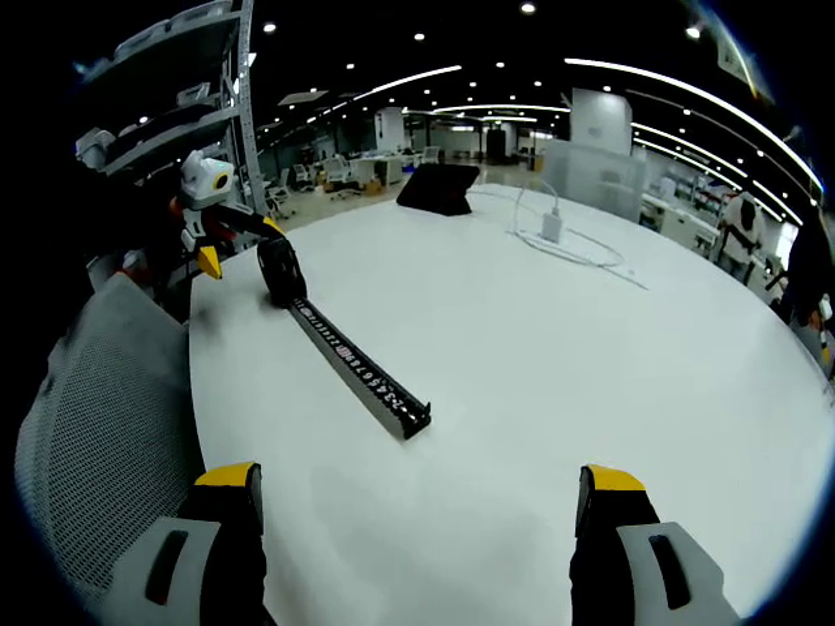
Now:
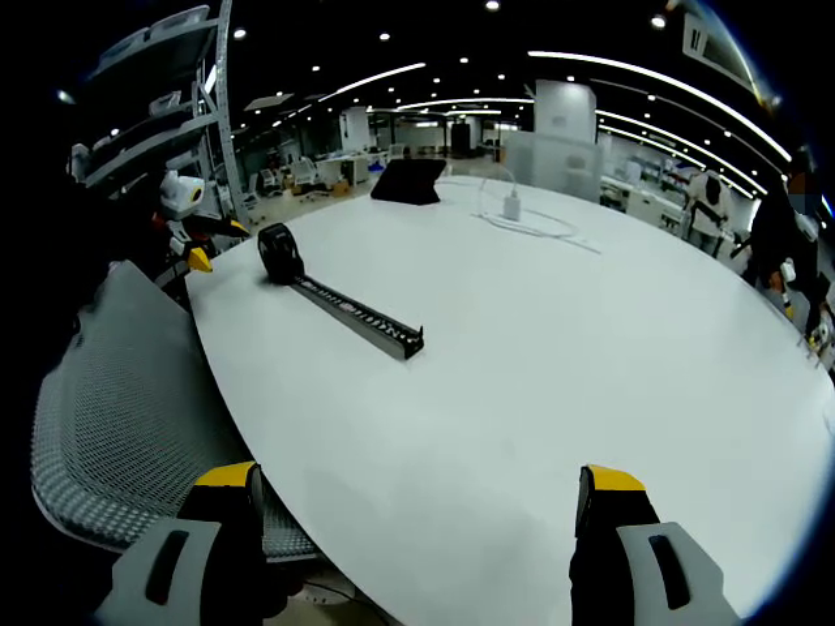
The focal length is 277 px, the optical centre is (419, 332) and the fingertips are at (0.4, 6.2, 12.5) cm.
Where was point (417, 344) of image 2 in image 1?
[422, 421]
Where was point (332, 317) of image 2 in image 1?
[326, 362]
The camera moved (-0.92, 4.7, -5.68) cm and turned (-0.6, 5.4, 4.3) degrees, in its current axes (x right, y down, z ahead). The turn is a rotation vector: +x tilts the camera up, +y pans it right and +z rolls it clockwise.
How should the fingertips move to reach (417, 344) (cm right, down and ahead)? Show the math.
Same point in image 1: (422, 421)
Lens distortion: small
With the camera's turn undone = (422, 421) rotated by (0.6, -5.4, -4.3) degrees = (402, 419)
Shift in y = 419 − 344 = 75 px
Pixels from centre = 419 − 332 = 87 px
Depth = (focal length × move down − pixels from centre × move ahead) ÷ shift = (277 × 4.7 − 87 × (-5.68)) ÷ 75 = (1301.9 − (-494.16)) ÷ 75 = 1796.06 ÷ 75 = 23.9 cm
Right of the camera = (x − centre x) × depth ÷ focal length = (417 − 419) × 23.9 ÷ 277 = -0.2 cm
Down from the camera = (y − centre y) × depth ÷ focal length = (344 − 332) × 23.9 ÷ 277 = 1.0 cm
From the fingertips = (right, down, depth) − fingertips = (-0.2, 1.0, 23.9) − (0.4, 6.2, 12.5) = (-0.6, -5.2, 11.4) cm
Is that point where the fingertips would close? no
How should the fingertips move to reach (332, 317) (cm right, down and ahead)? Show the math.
Same point in image 1: (326, 362)
Lens distortion: small
With the camera's turn undone = (326, 362) rotated by (0.6, -5.4, -4.3) degrees = (299, 368)
Shift in y = 368 − 317 = 51 px
Pixels from centre = 368 − 332 = 36 px
Depth = (focal length × move down − pixels from centre × move ahead) ÷ shift = (277 × 4.7 − 36 × (-5.68)) ÷ 51 = (1301.9 − (-204.48)) ÷ 51 = 1506.38 ÷ 51 = 29.5 cm
Right of the camera ≈ -9.6 cm
Down from the camera ≈ -1.7 cm
From the fingertips = (right, down, depth) − fingertips = (-9.6, -1.7, 29.5) − (0.4, 6.2, 12.5) = (-10.0, -7.9, 17.0) cm
Is that point where the fingertips would close? no
